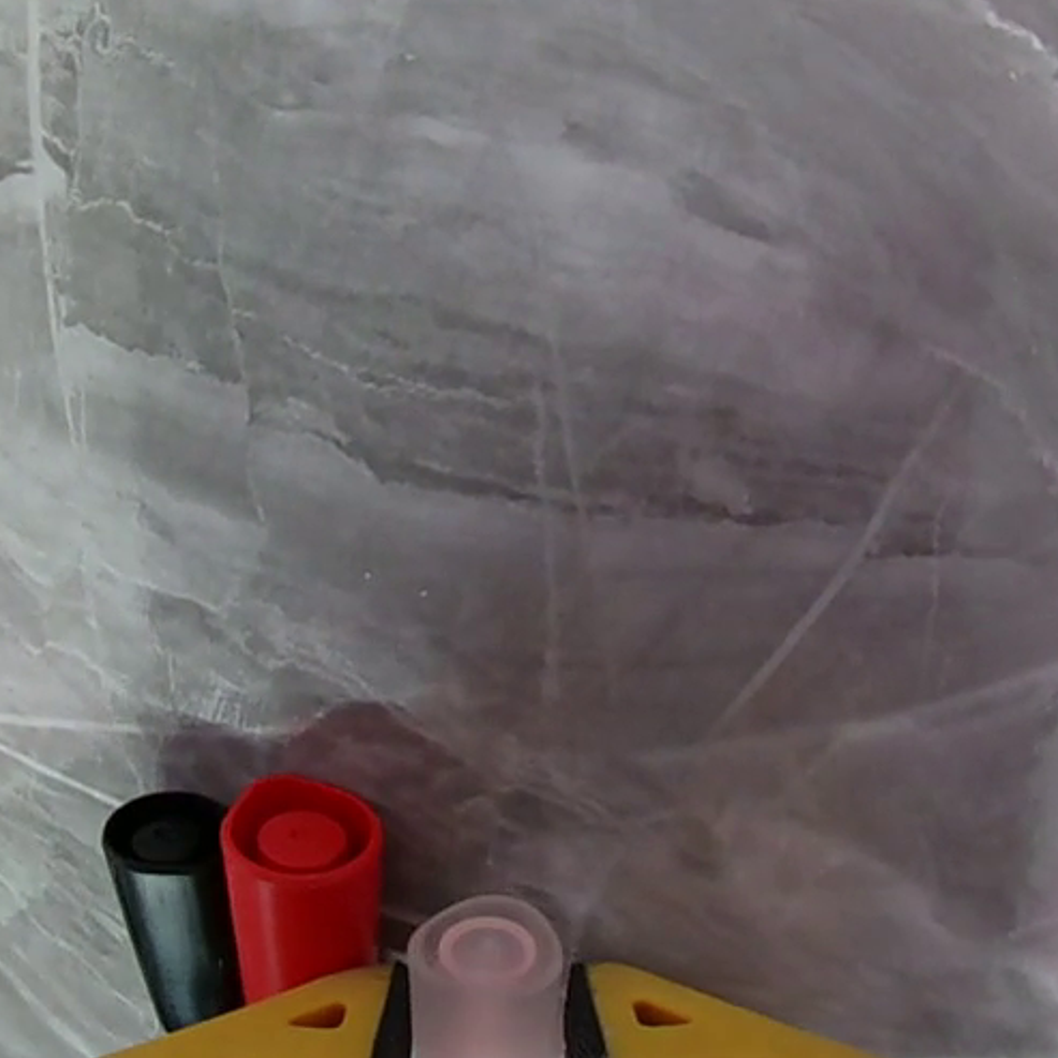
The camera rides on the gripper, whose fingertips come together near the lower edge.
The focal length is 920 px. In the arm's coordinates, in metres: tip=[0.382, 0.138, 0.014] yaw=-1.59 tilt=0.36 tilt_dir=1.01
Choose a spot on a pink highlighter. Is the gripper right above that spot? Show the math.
Pink highlighter: pixel (486, 962)
Where the gripper would land: (504, 999)
Gap right in the image ≈ -0.001 m
Gap up in the image ≈ 0.009 m
Image right, in the arm's axes = (cos(yaw), sin(yaw)) = (cos(-1.59), sin(-1.59)) = (-0.019, -1.000)
Image up, in the arm's axes = (-sin(yaw), cos(yaw)) = (1.000, -0.019)
Move = gap right × image right + gap up × image up = -0.001 × (-0.019, -1.000) + 0.009 × (1.000, -0.019) = (0.009, 0.001) m
Goal = tip + move = (0.382, 0.138) + (0.009, 0.001) = (0.391, 0.139) m
Distance to move = √(0.009² + 0.001²) = 0.009 m
Lined up (within 0.02 m)? 0.009 < 0.02, so yes
